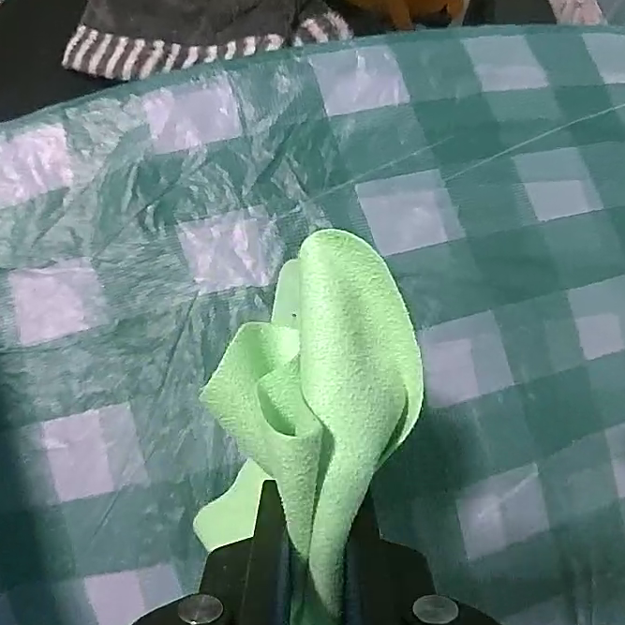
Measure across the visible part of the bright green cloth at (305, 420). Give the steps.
Real size ≈ 3.8 cm
Endpoints: (208, 383), (390, 453)
Size in the image = √((390 - 208)² + (453 - 383)²) = 195 px
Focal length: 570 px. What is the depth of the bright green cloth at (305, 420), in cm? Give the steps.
Distance from the camera = focal length × real size / size in the image = 570 × 3.8 / 195 = 11.1 cm
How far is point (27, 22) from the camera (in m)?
0.443
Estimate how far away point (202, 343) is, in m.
0.198
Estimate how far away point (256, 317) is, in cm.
20.0
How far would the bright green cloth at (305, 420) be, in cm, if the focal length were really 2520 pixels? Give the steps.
Distance from the camera = focal length × real size / size in the image = 2520 × 3.8 / 195 = 49.1 cm
